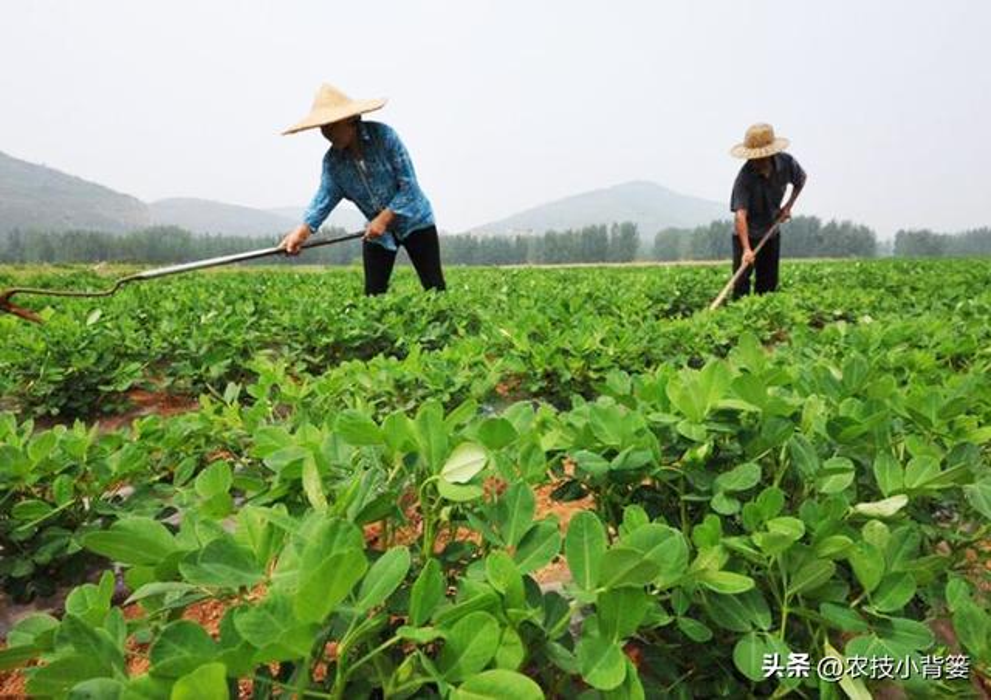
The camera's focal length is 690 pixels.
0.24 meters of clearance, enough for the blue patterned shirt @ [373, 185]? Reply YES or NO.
NO

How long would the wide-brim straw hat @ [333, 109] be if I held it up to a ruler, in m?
0.46 meters

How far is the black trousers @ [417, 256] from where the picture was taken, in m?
3.27 meters

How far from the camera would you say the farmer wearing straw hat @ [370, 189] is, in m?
3.08 meters

